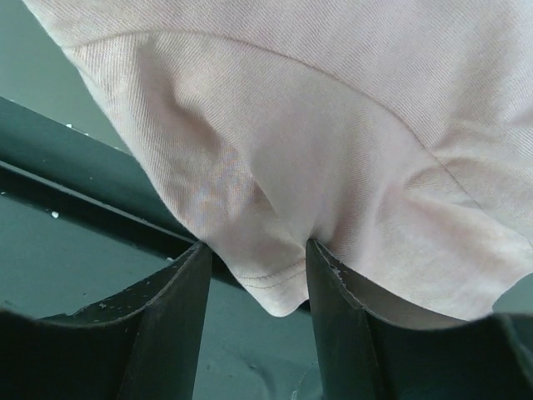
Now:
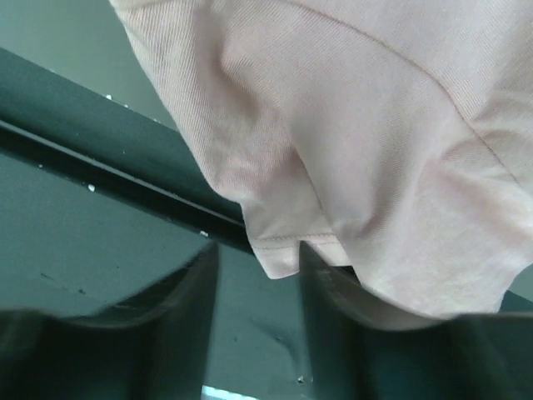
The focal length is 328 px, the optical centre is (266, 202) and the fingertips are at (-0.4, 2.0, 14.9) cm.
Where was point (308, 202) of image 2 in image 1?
[273, 232]
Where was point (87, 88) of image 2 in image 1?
[47, 117]
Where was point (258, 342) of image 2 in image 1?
[232, 371]
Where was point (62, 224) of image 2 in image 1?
[26, 250]
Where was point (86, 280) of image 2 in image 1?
[51, 307]
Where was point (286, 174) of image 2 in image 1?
[251, 205]
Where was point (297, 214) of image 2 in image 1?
[264, 245]
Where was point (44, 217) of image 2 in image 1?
[7, 243]
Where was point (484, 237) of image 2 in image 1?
[456, 264]
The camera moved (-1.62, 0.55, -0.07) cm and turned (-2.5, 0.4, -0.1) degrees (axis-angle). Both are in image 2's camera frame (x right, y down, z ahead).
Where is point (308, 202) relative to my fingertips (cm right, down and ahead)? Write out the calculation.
Same point in image 1: (273, 232)
Lens distortion: small
Corrected for the turn = (273, 232) rotated by (2.5, -0.4, 0.1) degrees = (271, 218)
Parallax in x = 271 − 308 = -37 px
Pixels from centre = 271 − 266 = 5 px
Depth = (focal length × move right − pixels from centre × move ahead) ÷ parallax = (328 × (-1.62) − 5 × (-0.07)) ÷ (-37) = (-531.36 − (-0.35)) ÷ (-37) = -531.01 ÷ (-37) = 14.4 cm
Right of the camera = (x − centre x) × depth ÷ focal length = (308 − 266) × 14.4 ÷ 328 = 1.8 cm
Down from the camera = (y − centre y) × depth ÷ focal length = (202 − 202) × 14.4 ÷ 328 = 0.0 cm
Offset = (right, down, depth) − fingertips = (1.8, 0.0, 14.4) − (-0.4, 2.0, 14.9) = (2.2, -2.0, -0.5) cm
Would closing now pinch that exact spot? maybe
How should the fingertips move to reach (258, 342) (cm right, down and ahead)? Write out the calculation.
Same point in image 1: (232, 371)
Lens distortion: small
Corrected for the turn = (232, 371) rotated by (2.5, -0.4, 0.1) degrees = (230, 353)
Parallax in x = 230 − 258 = -28 px
Pixels from centre = 230 − 266 = -36 px
Depth = (focal length × move right − pixels from centre × move ahead) ÷ parallax = (328 × (-1.62) − (-36) × (-0.07)) ÷ (-28) = (-531.36 − 2.52) ÷ (-28) = -533.88 ÷ (-28) = 19.1 cm
Right of the camera = (x − centre x) × depth ÷ focal length = (258 − 266) × 19.1 ÷ 328 = -0.5 cm
Down from the camera = (y − centre y) × depth ÷ focal length = (342 − 202) × 19.1 ÷ 328 = 8.2 cm
Offset = (right, down, depth) − fingertips = (-0.5, 8.2, 19.1) − (-0.4, 2.0, 14.9) = (-0.1, 6.2, 4.2) cm
Would closing now pinch that exact spot? no
